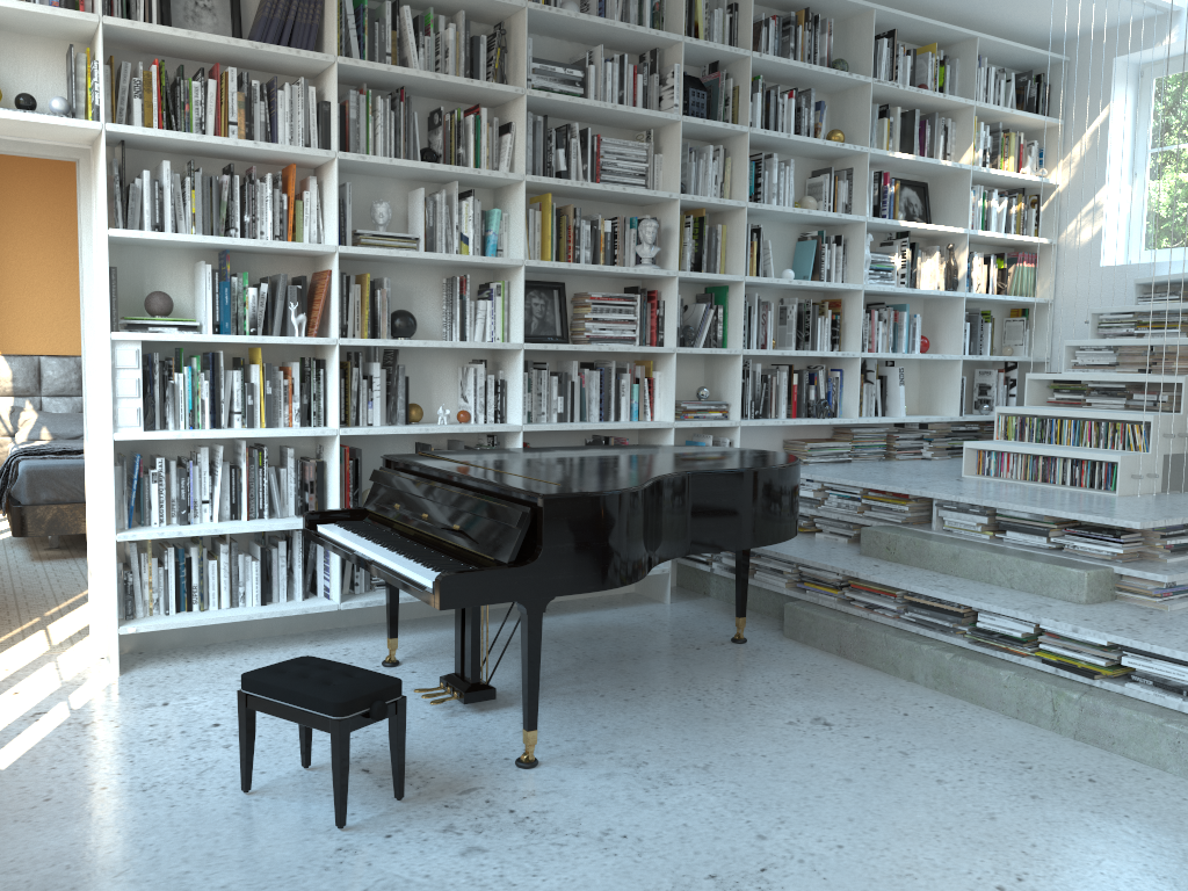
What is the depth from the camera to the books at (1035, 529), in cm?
424.8
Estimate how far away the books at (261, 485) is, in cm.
424.0
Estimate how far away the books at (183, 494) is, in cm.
407.6
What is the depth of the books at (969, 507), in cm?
449.4
